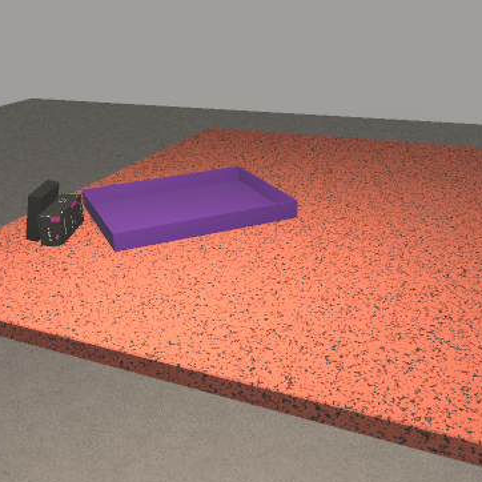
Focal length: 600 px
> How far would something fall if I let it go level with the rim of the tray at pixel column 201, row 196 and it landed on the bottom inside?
33 mm
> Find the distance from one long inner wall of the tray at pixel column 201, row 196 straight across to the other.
261 mm
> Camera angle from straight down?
67 deg
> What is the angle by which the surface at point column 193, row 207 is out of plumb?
90 deg
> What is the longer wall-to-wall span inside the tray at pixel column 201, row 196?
349 mm
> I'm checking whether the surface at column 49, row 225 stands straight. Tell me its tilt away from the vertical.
0 deg
